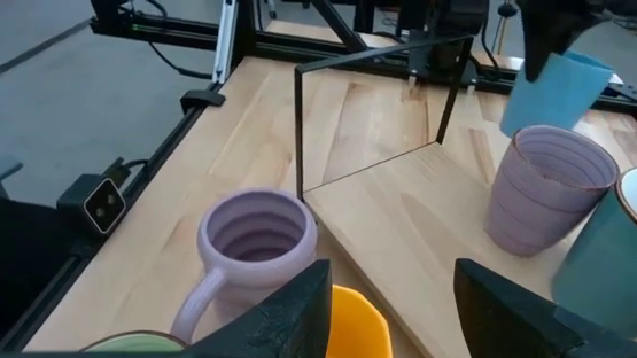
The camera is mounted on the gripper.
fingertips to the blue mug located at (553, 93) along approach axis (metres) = 0.303
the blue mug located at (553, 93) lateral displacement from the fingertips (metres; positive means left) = -0.186
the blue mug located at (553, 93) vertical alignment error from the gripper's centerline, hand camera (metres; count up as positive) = +0.033
